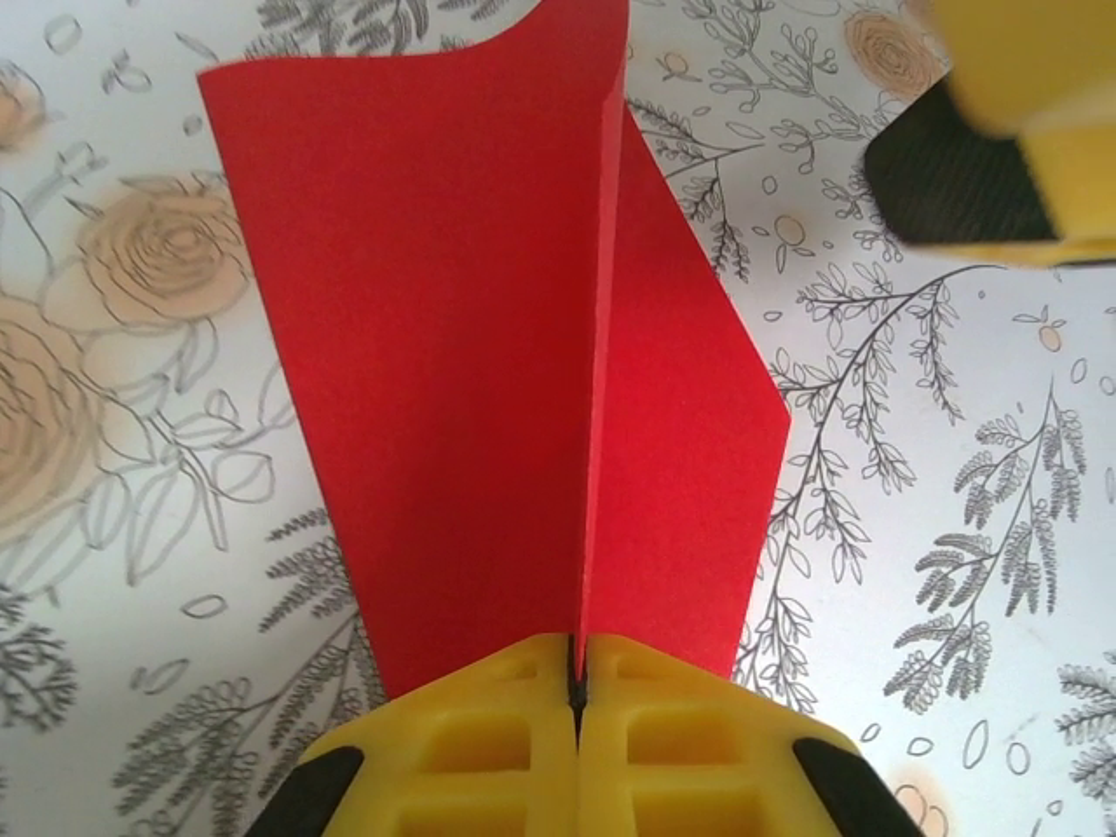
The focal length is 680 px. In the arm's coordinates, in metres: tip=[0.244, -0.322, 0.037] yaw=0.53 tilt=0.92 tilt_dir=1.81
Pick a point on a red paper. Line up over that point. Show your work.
Red paper: pixel (529, 480)
Spot straight below the gripper: (530, 676)
Offset right in the image ~ -0.001 m
Offset up in the image ~ 0.033 m
Image right, in the arm's axes = (cos(yaw), sin(yaw)) = (cos(0.53), sin(0.53)) = (0.863, 0.506)
Image up, in the arm's axes = (-sin(yaw), cos(yaw)) = (-0.506, 0.863)
Move = offset right * image right + offset up * image up = -0.001 * (0.863, 0.506) + 0.033 * (-0.506, 0.863) = (-0.018, 0.028) m
Goal = tip + move = (0.244, -0.322) + (-0.018, 0.028) = (0.226, -0.294) m
Distance to move = sqrt((-0.018)**2 + 0.028**2) = 0.033 m
Lined up already (within 0.02 m)? 0.033 >= 0.02, so no
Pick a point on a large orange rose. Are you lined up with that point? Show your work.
Large orange rose: pixel (890, 51)
Spot straight below the gripper: (530, 676)
Offset right in the image ~ 0.118 m
Offset up in the image ~ 0.189 m
Image right, in the arm's axes = (cos(yaw), sin(yaw)) = (cos(0.53), sin(0.53)) = (0.863, 0.506)
Image up, in the arm's axes = (-sin(yaw), cos(yaw)) = (-0.506, 0.863)
Move = offset right * image right + offset up * image up = 0.118 * (0.863, 0.506) + 0.189 * (-0.506, 0.863) = (0.006, 0.223) m
Goal = tip + move = (0.244, -0.322) + (0.006, 0.223) = (0.250, -0.099) m
Distance to move = sqrt(0.006**2 + 0.223**2) = 0.223 m
Lined up (within 0.02 m)? 0.223 >= 0.02, so no
